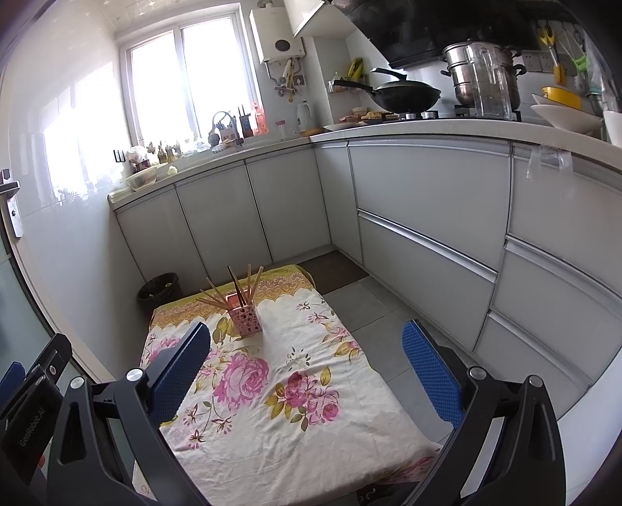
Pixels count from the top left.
spatial distance the cloth at x=280, y=389 to the wok at x=404, y=95: 109.4 cm
closest to lens, the cloth at x=280, y=389 or the wok at x=404, y=95: The cloth
extra camera distance the spot at pixel x=325, y=67 compared to the spot at pixel x=326, y=319: 66.2 cm
dist the spot at pixel x=459, y=120 to the spot at pixel x=170, y=299: 132.0 cm
less depth (the spot at pixel x=326, y=156 vs the spot at pixel x=459, y=120): The spot at pixel x=459, y=120
the spot at pixel x=319, y=267 depth: 151.6 cm
further back: the spot at pixel x=260, y=99 or the spot at pixel x=170, y=299: The spot at pixel x=260, y=99
